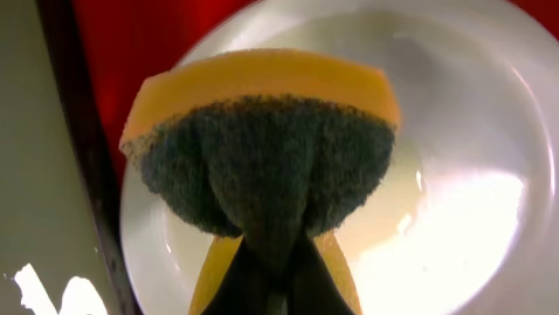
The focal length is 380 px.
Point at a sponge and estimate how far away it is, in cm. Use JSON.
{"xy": [259, 136], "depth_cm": 7.4}
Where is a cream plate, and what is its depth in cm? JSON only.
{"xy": [469, 244], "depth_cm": 17.3}
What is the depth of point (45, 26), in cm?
14.3
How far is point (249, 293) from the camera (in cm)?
6.3
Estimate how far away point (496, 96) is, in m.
0.158
